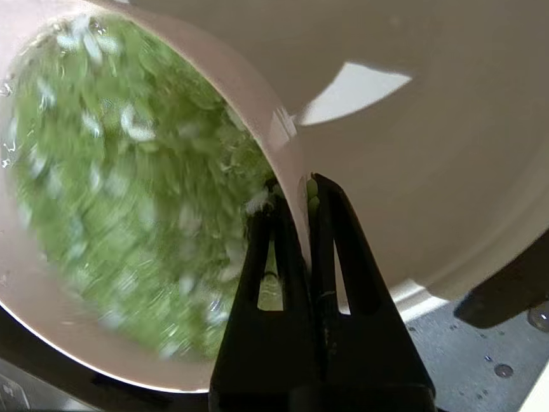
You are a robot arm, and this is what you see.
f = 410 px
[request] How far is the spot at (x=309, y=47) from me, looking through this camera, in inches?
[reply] It's roughly 8.0in from the lens.
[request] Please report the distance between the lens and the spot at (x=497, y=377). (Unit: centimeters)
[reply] The camera is 31.4cm from the spot at (x=497, y=377).
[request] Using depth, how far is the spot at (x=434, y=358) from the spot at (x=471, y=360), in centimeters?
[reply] roughly 2.7cm
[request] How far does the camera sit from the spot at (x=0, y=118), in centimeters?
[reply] Roughly 15.5cm from the viewpoint.
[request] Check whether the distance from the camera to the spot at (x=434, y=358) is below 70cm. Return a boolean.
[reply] true
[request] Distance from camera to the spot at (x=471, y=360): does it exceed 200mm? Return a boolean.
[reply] true
